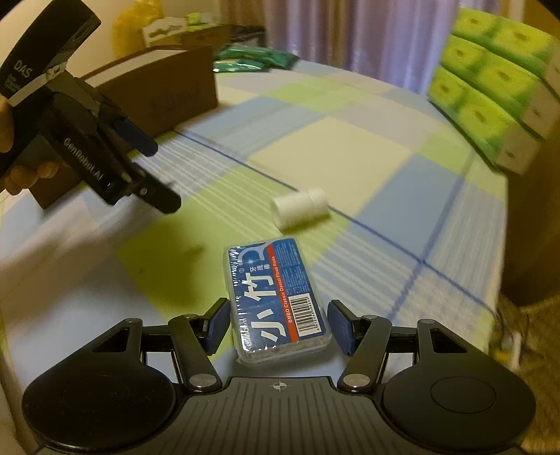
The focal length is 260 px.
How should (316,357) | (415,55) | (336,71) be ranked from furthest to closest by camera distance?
(415,55), (336,71), (316,357)

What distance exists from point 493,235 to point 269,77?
1.704ft

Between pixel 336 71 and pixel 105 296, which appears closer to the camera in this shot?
pixel 105 296

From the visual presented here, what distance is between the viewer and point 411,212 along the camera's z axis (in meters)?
0.240

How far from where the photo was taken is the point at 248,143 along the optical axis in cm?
32.2

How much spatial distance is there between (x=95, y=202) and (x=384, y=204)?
1.080ft

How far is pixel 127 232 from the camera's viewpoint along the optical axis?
23.2cm

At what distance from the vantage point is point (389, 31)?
0.973 metres

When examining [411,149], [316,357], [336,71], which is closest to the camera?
[316,357]

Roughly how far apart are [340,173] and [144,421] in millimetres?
281

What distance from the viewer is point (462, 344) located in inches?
2.57

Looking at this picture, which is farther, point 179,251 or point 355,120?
point 355,120

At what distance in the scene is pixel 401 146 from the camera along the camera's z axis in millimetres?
317

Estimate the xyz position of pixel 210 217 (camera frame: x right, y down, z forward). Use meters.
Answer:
(-0.064, -0.022, 0.242)

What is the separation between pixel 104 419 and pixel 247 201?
9.08 inches

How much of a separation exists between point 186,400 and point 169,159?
1.050 ft

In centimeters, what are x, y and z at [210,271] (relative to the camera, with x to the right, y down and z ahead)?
(-5.4, 2.4, 20.4)

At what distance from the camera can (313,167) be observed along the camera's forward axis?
0.936ft

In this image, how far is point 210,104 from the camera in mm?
394

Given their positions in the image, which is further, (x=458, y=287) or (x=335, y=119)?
(x=335, y=119)

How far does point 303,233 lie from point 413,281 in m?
0.102

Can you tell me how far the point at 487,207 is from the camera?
24.4cm

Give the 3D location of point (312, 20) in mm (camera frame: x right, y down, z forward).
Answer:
(200, -1298, 1131)
